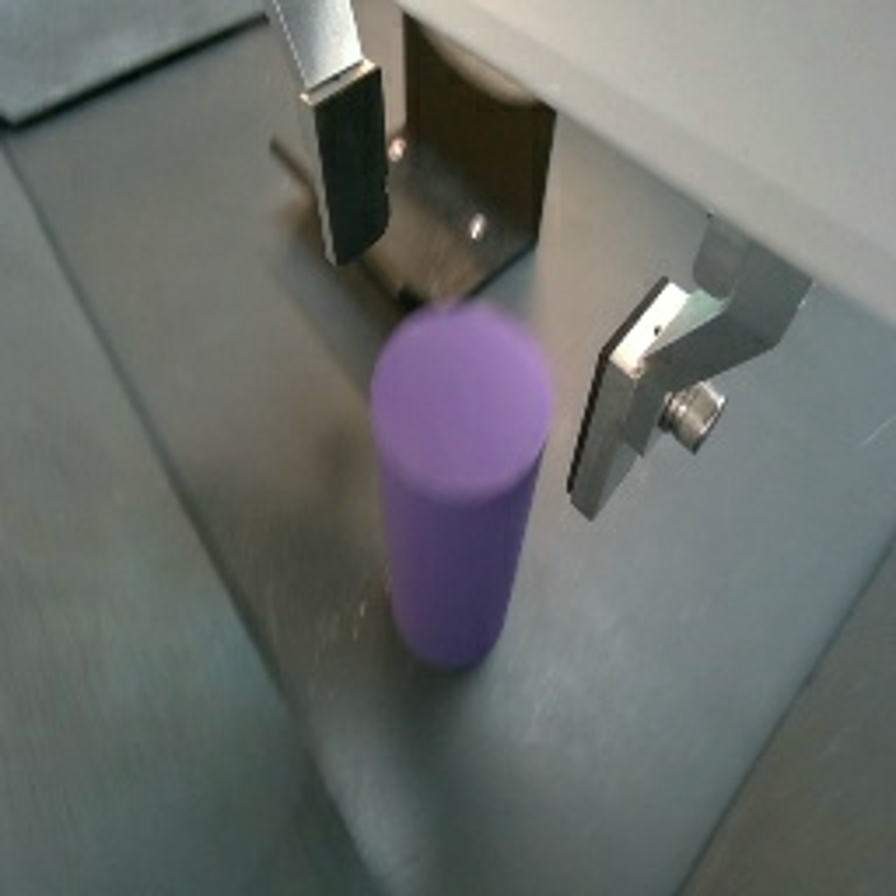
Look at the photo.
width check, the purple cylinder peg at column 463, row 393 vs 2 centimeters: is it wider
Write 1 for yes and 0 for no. 1
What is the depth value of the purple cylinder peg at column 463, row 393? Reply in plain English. The camera is separated from the purple cylinder peg at column 463, row 393 by 15.1 centimeters.
